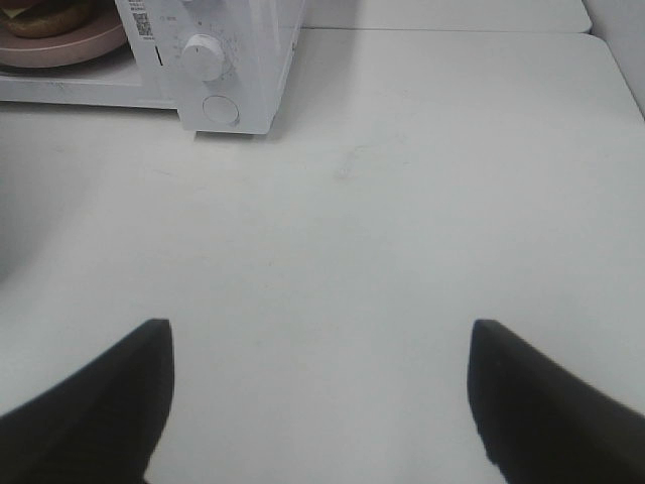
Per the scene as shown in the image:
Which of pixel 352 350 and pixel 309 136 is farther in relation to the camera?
pixel 309 136

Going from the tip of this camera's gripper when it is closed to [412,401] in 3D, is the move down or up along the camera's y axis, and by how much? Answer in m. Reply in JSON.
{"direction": "down", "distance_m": 0.093}

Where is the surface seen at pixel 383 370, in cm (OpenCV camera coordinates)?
(4.4, 10.7, 36.5)

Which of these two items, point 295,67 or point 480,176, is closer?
point 480,176

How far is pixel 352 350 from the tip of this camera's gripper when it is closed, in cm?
26.5

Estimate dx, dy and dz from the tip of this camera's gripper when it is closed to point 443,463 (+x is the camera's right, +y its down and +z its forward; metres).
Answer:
(0.077, 0.122, 0.202)

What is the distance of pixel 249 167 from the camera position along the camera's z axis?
0.516 metres

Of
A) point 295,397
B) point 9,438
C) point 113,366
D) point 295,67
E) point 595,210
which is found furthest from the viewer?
point 295,67

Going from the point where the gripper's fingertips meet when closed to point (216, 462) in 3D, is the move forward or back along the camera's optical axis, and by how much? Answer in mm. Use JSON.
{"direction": "forward", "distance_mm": 208}

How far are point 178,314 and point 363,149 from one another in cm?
25.1

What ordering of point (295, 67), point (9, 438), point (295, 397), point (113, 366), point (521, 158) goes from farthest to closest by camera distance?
1. point (295, 67)
2. point (521, 158)
3. point (295, 397)
4. point (113, 366)
5. point (9, 438)

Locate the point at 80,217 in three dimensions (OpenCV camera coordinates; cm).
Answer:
(-22.9, -0.5, 47.8)

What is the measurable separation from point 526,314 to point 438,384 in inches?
3.71

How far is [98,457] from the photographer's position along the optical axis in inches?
3.15

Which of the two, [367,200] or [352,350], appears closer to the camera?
[352,350]

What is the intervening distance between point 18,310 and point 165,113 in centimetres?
26.7

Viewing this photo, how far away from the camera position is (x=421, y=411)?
0.345 m

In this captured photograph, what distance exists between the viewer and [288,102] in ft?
1.926

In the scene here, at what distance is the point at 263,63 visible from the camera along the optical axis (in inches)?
18.78

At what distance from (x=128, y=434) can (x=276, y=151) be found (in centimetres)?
45.3

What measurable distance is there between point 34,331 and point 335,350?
23.6cm

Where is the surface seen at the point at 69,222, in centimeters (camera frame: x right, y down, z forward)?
(-23.7, 0.0, 47.4)

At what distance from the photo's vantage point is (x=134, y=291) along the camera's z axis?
16.52 inches

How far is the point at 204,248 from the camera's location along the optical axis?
448 mm

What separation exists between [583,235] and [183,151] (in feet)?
1.298

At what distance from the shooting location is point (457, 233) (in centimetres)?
44.9

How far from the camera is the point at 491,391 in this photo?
0.108m
